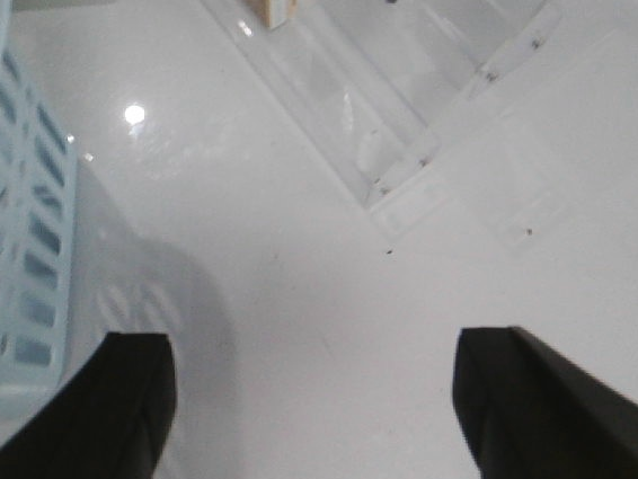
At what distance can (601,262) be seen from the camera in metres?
0.352

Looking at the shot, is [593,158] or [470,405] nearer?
[470,405]

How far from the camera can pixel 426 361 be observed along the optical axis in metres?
0.331

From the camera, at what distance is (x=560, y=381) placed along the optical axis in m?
0.090

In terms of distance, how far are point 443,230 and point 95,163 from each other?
0.743ft

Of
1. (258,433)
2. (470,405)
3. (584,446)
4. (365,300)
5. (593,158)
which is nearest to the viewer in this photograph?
(584,446)

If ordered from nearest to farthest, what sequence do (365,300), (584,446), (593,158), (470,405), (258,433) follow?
1. (584,446)
2. (470,405)
3. (258,433)
4. (365,300)
5. (593,158)

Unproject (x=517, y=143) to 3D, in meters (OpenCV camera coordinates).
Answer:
(0.132, -0.064, 0.373)

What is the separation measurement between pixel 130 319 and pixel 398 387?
6.37 inches

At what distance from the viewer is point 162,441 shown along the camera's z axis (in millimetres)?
103

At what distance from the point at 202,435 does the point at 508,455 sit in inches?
10.12

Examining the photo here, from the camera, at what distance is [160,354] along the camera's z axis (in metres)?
0.103

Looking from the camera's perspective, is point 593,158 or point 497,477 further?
point 593,158

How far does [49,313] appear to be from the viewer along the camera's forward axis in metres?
0.276

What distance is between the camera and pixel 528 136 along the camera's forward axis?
0.375m

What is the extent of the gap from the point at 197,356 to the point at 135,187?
114mm

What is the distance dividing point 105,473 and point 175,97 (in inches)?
12.96

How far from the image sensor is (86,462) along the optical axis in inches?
3.03

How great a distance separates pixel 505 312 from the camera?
340 millimetres

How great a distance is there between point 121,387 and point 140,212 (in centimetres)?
26.8

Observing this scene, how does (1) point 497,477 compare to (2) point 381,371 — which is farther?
(2) point 381,371

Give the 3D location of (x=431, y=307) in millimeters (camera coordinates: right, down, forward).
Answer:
(68, 41, 339)

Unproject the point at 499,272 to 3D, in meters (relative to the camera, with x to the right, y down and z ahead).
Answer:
(0.111, 0.020, 0.347)
